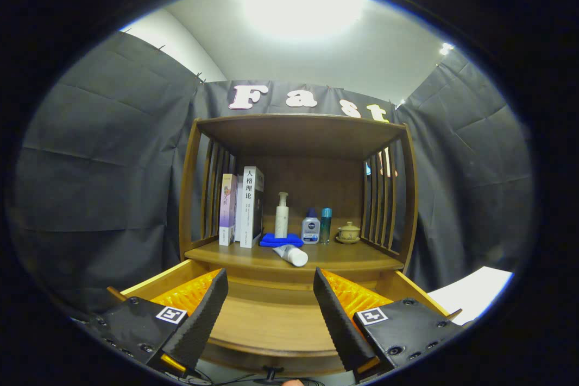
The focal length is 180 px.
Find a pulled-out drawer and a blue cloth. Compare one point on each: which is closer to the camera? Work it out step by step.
Pulled-out drawer: at (271, 324), depth ≈ 27.2 cm
Blue cloth: at (269, 240), depth ≈ 53.6 cm
Comparison: 27.2 < 53.6
Closer to the camera: pulled-out drawer
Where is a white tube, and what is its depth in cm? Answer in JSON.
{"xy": [291, 254], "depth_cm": 37.3}
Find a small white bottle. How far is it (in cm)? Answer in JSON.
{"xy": [310, 227], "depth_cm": 58.0}
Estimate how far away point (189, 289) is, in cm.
9.9
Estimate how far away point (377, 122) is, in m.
0.355
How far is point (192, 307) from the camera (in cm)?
7.8
